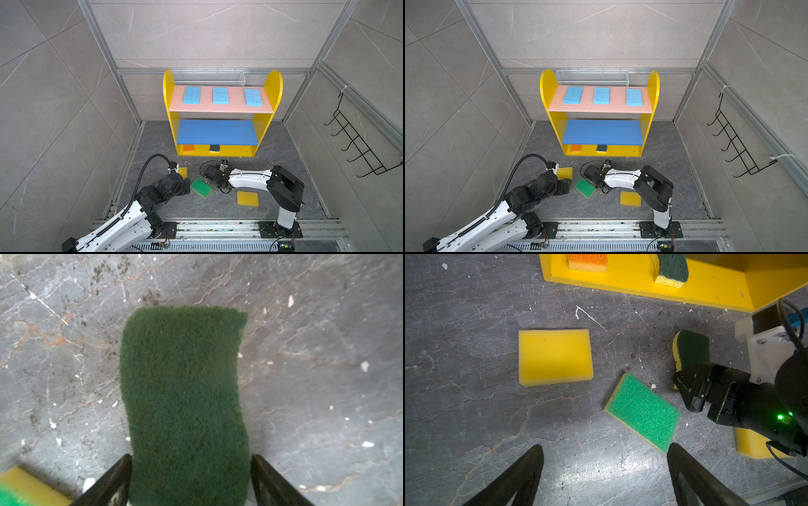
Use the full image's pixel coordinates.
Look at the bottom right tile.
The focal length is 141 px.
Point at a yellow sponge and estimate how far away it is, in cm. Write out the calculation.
Position in the image: (555, 357)
Endpoints: (518, 358), (591, 356)
Apparent size = √((591 − 518)² + (358 − 356)²) = 73 px
True size ≈ 9.8 cm
Depth = focal length × true size ÷ apparent size = 141 × 9.8 ÷ 73 = 18.9 cm
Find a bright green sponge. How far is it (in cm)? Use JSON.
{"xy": [642, 410], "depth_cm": 22.4}
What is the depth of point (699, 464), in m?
0.07
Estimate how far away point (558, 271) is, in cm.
24.6
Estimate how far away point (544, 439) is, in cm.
20.2
